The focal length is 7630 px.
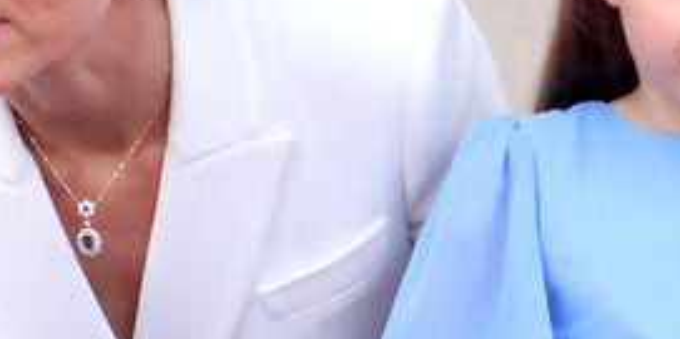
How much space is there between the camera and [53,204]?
8013mm

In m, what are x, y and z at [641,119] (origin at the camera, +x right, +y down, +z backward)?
(0.29, -0.05, -7.46)

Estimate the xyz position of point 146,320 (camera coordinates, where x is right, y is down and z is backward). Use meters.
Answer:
(-0.20, 0.16, -8.01)

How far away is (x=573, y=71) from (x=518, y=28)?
211cm

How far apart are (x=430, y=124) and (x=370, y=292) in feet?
0.76

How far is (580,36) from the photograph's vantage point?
7.65m

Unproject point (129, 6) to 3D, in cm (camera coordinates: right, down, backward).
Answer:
(-22, -17, -795)

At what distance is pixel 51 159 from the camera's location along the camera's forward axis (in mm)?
8082

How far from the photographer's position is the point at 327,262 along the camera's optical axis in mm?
7967

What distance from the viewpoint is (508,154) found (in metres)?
7.45

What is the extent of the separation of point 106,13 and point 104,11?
0.26 metres

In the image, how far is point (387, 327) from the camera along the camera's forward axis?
7.52 metres

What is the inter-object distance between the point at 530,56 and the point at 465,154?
7.69 feet

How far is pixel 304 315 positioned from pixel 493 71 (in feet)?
1.18

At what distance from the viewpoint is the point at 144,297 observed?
797 cm

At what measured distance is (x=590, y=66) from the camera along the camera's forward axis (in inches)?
302

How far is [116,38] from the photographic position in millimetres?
7941
